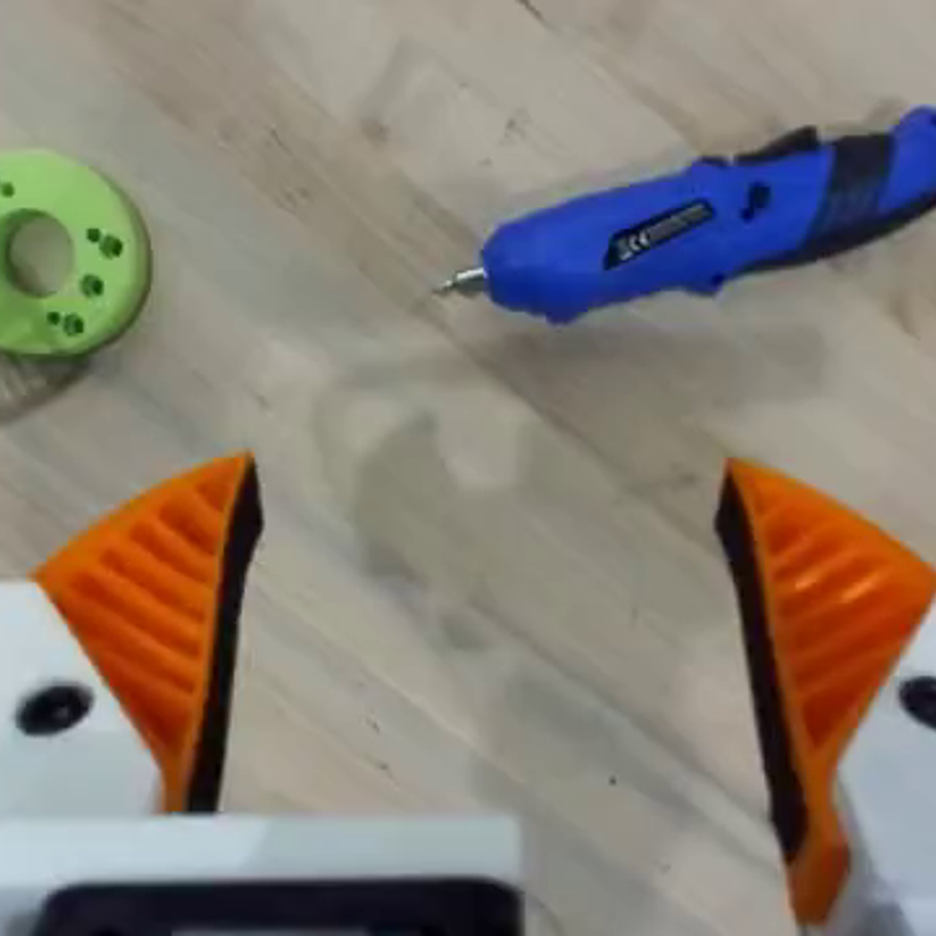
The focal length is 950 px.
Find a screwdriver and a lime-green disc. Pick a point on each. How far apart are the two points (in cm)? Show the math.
Screwdriver: at (783, 206), depth ≈ 39.5 cm
Lime-green disc: at (14, 185), depth ≈ 40.7 cm
Offset across the image ≈ 32.6 cm
Depth offset = 40.7 - 39.5 = 1.2 cm
Straight-line distance = √(offset across the image² + depth offset²) = √(32.6² + 1.2²) = 32.6 cm
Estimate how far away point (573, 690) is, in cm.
46.3
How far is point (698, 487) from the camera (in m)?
0.451
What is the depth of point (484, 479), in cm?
44.8
